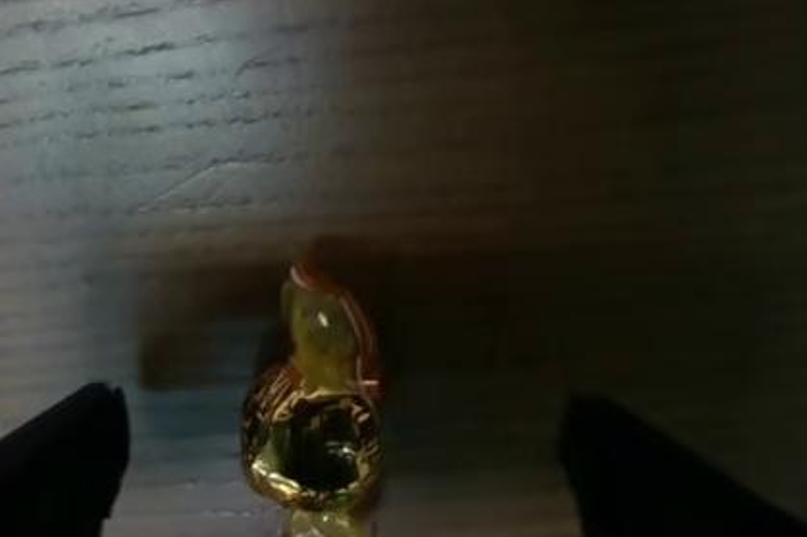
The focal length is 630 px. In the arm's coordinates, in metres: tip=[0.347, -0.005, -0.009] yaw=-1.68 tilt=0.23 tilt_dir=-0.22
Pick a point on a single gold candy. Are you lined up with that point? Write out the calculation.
Single gold candy: pixel (312, 424)
Spot straight below the gripper: (353, 390)
Offset right in the picture ≈ -0.005 m
Offset up in the picture ≈ 0.000 m
Picture right, in the arm's axes = (cos(yaw), sin(yaw)) = (cos(-1.68), sin(-1.68)) = (-0.109, -0.994)
Picture up, in the arm's axes = (-sin(yaw), cos(yaw)) = (0.994, -0.109)
Move = offset right × picture right + offset up × picture up = -0.005 × (-0.109, -0.994) + 0.000 × (0.994, -0.109) = (0.001, 0.005) m
Target = tip + move = (0.347, -0.005) + (0.001, 0.005) = (0.348, 0.000) m
Length of the move = √(0.001² + 0.005²) = 0.005 m
Lined up (within 0.02 m)? 0.005 < 0.02, so yes
